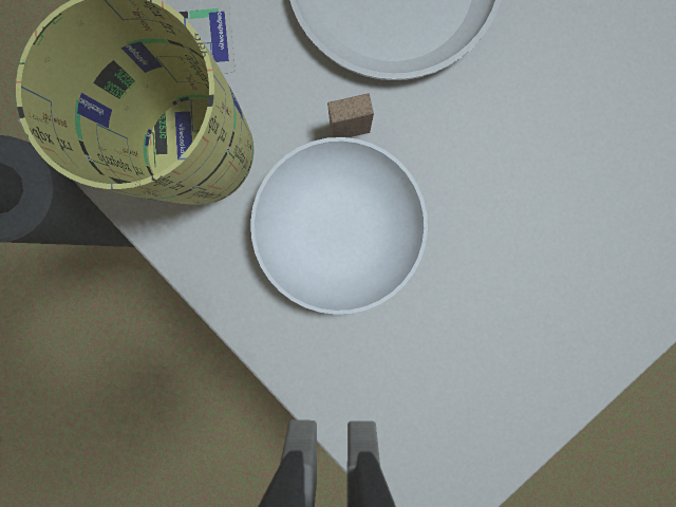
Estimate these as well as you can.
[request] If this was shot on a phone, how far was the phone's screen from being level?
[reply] 1°
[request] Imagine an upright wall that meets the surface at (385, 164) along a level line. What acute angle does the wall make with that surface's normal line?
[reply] 69°
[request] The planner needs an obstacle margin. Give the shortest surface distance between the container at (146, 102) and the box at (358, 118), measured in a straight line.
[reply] 0.063 meters
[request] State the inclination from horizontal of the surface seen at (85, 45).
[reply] 89°
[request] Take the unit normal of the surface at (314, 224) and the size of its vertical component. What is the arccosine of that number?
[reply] 0°
